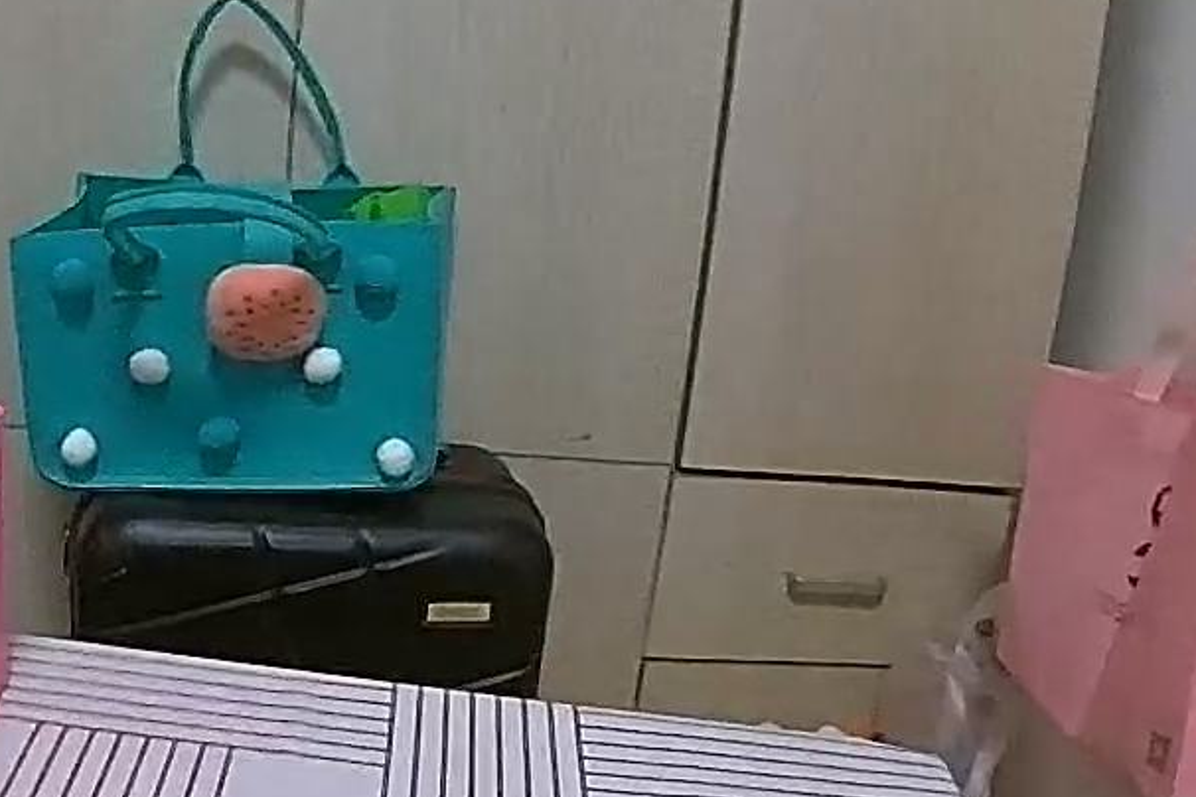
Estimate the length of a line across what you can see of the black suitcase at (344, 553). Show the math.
Real size ≈ 35.3 cm
Endpoints: (72, 520), (550, 578)
Size in pixels = √((550 - 72)² + (578 - 520)²) = 482 px
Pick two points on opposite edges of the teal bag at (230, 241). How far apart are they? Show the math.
Real size ≈ 30.3 cm
Endpoints: (12, 239), (450, 245)
Size in pixels = √((450 - 12)² + (245 - 239)²) = 438 px
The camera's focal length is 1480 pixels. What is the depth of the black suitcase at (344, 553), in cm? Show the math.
Distance = focal length · real size / size in pixels = 1480 · 35.3 / 482 = 108.4 cm
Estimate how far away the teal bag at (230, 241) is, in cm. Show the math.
Distance = focal length · real size / size in pixels = 1480 · 30.3 / 438 = 102.4 cm
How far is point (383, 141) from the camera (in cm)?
115.5
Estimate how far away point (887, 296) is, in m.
1.231
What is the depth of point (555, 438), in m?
1.271
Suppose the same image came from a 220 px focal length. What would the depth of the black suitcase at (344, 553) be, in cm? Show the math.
Distance = focal length · real size / size in pixels = 220 · 35.3 / 482 = 16.1 cm
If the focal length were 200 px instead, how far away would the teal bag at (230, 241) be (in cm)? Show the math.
Distance = focal length · real size / size in pixels = 200 · 30.3 / 438 = 13.8 cm
